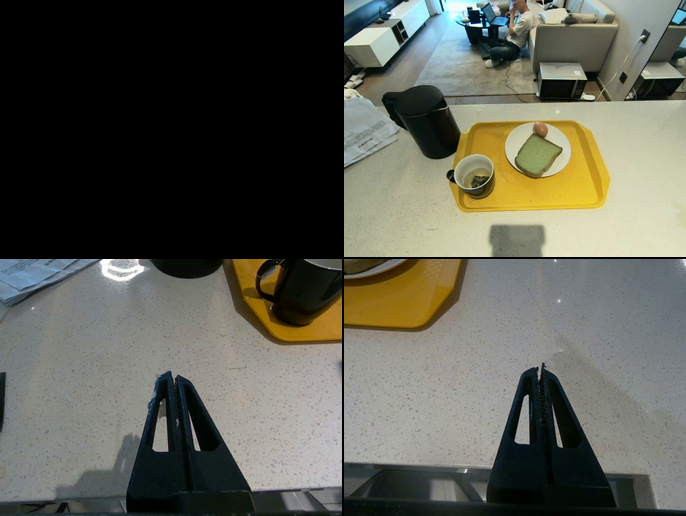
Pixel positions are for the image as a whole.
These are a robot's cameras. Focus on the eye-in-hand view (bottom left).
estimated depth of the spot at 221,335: 343 mm.
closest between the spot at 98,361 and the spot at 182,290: The spot at 98,361.
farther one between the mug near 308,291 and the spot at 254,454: The mug near 308,291.
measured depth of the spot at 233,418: 277 mm.
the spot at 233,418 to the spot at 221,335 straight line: 131 mm.
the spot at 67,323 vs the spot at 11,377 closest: The spot at 11,377.
